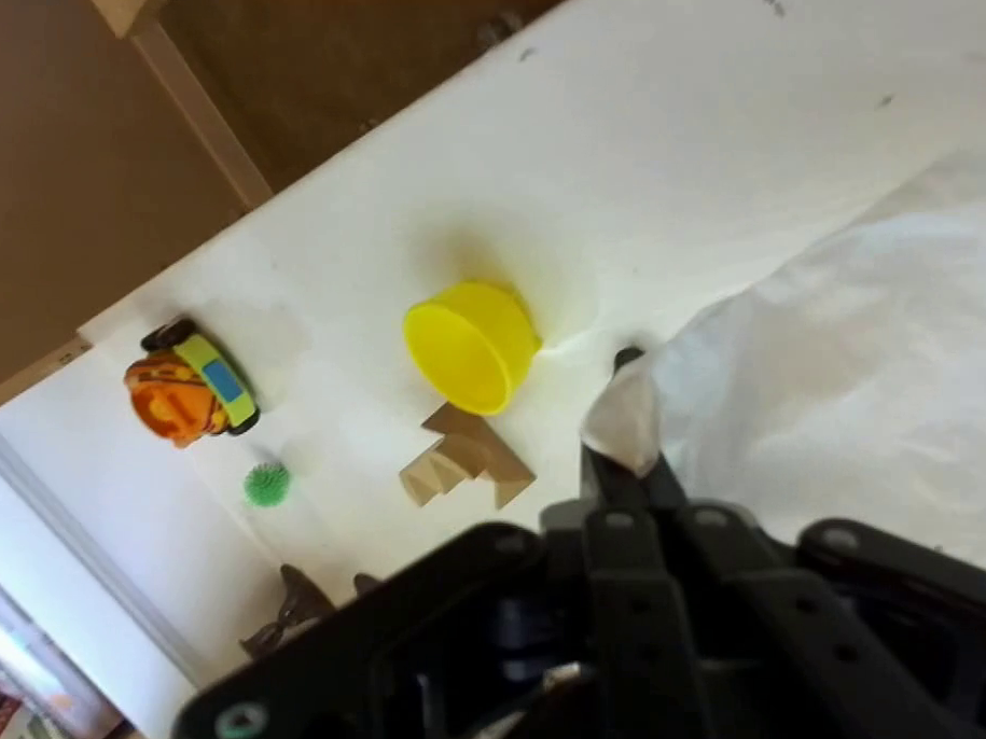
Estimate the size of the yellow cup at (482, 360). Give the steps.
True span ≈ 5.7 cm
Edge pixels: (445, 289), (507, 406)
Span in the image = √((507 − 445)² + (406 − 289)²) = 132 px
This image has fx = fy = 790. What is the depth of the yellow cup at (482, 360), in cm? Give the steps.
Distance = focal length × true span / span in the image = 790 × 5.7 / 132 = 34.1 cm
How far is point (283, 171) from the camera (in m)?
2.039
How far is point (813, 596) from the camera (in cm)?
10.0
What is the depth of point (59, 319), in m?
1.729
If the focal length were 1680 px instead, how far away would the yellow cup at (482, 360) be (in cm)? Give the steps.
Distance = focal length × true span / span in the image = 1680 × 5.7 / 132 = 72.5 cm
